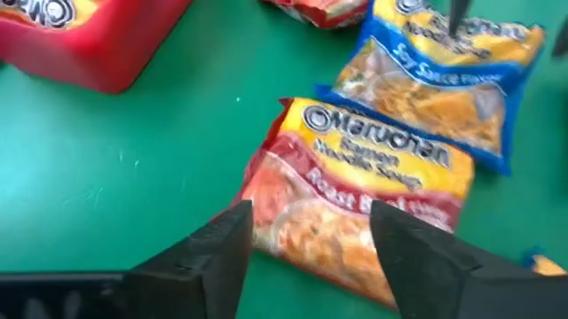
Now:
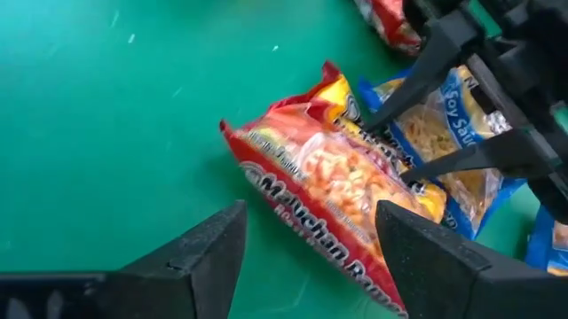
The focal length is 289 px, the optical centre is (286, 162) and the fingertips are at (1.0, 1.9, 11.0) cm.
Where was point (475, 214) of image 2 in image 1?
[488, 141]
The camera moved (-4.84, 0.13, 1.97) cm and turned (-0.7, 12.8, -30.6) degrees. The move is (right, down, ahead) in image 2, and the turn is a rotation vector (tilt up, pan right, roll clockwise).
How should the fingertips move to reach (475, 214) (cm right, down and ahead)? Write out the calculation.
Match in image 1: (488, 141)
Lens distortion: small
With the camera's turn undone = (488, 141) rotated by (0.7, -12.8, 30.6) degrees = (392, 218)
Parallax in x = 392 − 475 = -83 px
Pixels from centre = 392 − 286 = 106 px
Depth = (focal length × move right − pixels from centre × move ahead) / parallax = (289 × (-4.84) − 106 × 1.97) / (-83) = (-1398.76 − 208.82) / (-83) = -1607.58 / (-83) = 19.4 cm
Right of the camera ≈ 12.9 cm
Down from the camera ≈ 3.6 cm
From the fingertips = (right, down, depth) − fingertips = (12.9, 3.6, 19.4) − (1.0, 1.9, 11.0) = (11.9, 1.7, 8.4) cm
Between the fingers? no
